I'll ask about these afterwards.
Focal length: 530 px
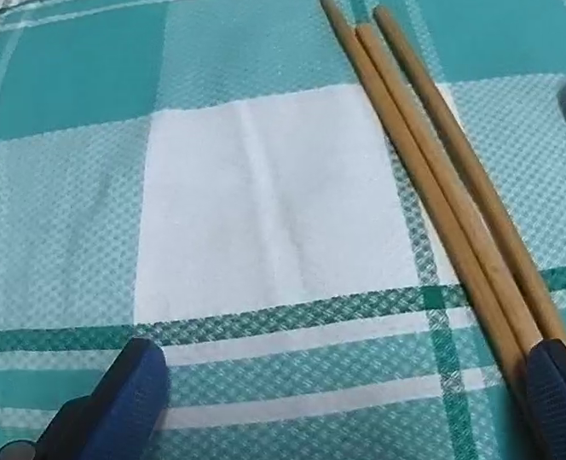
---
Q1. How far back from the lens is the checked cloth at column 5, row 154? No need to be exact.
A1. 171 mm

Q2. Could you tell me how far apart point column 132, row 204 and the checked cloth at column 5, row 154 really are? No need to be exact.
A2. 62 mm

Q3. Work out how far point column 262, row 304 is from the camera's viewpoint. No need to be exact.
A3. 133 mm

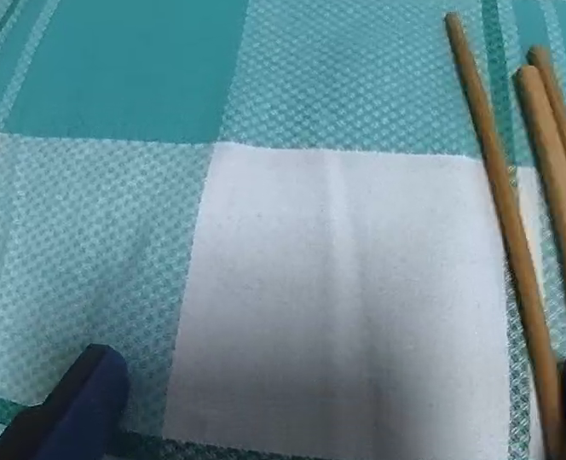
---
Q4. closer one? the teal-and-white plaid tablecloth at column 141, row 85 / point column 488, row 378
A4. Point column 488, row 378

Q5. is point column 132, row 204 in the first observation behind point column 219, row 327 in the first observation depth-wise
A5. Yes

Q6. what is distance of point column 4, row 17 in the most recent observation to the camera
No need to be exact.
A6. 169 mm

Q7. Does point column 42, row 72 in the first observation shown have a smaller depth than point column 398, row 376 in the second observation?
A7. No

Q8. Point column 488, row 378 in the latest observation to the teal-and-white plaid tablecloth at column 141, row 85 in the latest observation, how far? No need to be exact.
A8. 121 mm

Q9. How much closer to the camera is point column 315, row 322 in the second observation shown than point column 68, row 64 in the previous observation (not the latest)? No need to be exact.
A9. 78 mm

